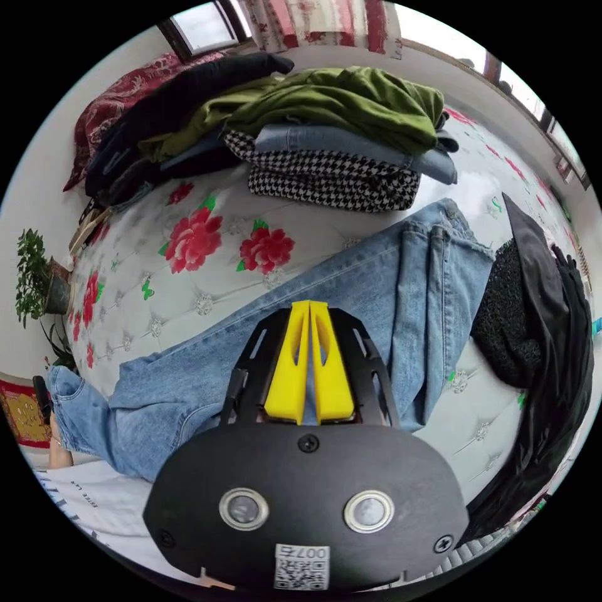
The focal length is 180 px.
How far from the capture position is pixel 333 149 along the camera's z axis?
14.5 centimetres

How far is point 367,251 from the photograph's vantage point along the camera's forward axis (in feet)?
0.70

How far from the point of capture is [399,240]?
0.663 ft

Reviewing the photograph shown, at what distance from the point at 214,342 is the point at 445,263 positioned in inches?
12.86

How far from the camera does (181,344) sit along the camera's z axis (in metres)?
0.23

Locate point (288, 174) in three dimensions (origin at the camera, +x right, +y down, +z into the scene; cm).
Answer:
(-2.2, -19.6, 21.8)

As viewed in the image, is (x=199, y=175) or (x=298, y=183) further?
(x=199, y=175)

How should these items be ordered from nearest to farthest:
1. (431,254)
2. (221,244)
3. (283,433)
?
(283,433), (431,254), (221,244)

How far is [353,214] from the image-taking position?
0.759ft

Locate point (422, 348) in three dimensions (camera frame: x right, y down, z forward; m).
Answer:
(0.142, 0.050, 0.177)

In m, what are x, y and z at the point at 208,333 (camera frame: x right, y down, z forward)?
(-0.131, 0.036, 0.222)

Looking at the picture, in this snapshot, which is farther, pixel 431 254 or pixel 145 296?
pixel 145 296

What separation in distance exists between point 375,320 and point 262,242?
0.19 meters

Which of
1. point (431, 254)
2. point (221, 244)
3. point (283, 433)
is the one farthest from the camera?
point (221, 244)

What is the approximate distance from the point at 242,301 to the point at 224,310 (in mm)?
30

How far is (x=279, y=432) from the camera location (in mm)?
46

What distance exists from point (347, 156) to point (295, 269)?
158 mm

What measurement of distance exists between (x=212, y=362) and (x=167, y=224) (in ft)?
1.07

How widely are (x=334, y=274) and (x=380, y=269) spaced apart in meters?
0.06

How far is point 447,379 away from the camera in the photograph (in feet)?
0.52

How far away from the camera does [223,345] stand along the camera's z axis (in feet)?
0.70

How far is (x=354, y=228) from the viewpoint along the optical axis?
0.744 feet

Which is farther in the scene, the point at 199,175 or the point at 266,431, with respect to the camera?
the point at 199,175
